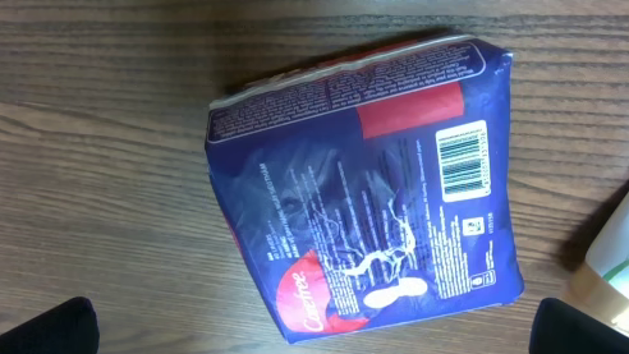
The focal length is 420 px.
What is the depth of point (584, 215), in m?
0.24
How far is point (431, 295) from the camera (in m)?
0.20
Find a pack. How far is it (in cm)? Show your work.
Pixel: (357, 146)
Opposite edges: (225, 216), (506, 164)
Span in the image = √((506 - 225)² + (216 - 164)²) = 286 px
True span ≈ 11.4 cm
Depth = focal length × true span / span in the image = 420 × 11.4 / 286 = 16.7 cm
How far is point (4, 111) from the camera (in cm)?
21.3
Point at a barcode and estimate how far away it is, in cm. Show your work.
Pixel: (462, 141)
Opposite edges: (439, 164), (488, 158)
Span in the image = √((488 - 439)² + (164 - 158)²) = 49 px
True span ≈ 1.9 cm
Depth = focal length × true span / span in the image = 420 × 1.9 / 49 = 16.3 cm
